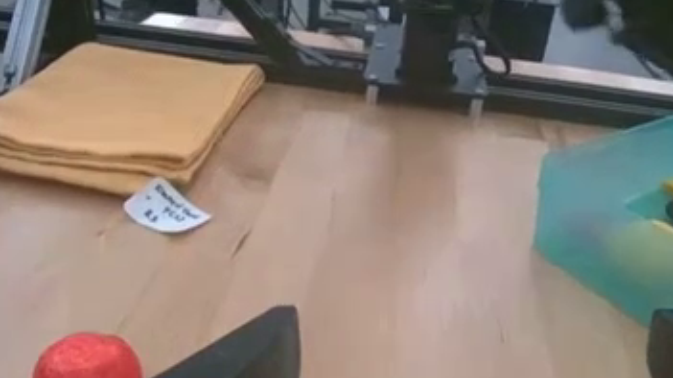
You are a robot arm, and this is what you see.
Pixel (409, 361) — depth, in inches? 12.9
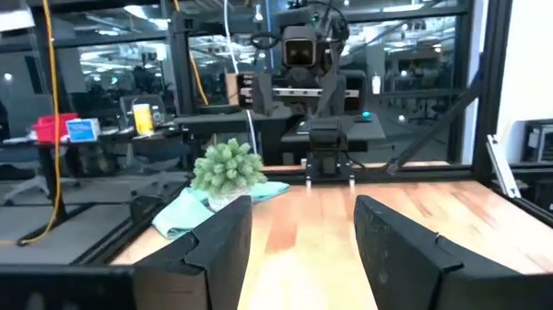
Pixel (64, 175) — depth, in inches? 144.3
